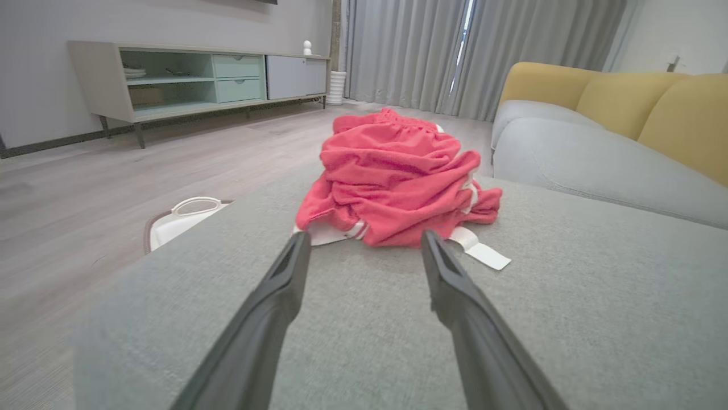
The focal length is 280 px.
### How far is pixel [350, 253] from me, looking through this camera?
0.25 m

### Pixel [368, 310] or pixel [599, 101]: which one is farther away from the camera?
Pixel [599, 101]

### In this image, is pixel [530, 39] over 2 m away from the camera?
Yes

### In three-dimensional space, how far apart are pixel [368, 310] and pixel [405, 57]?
3.88 m

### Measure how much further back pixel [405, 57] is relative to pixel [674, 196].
2.89 m

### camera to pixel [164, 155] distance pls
1.42 m

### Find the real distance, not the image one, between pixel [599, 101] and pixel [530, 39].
1.58 m

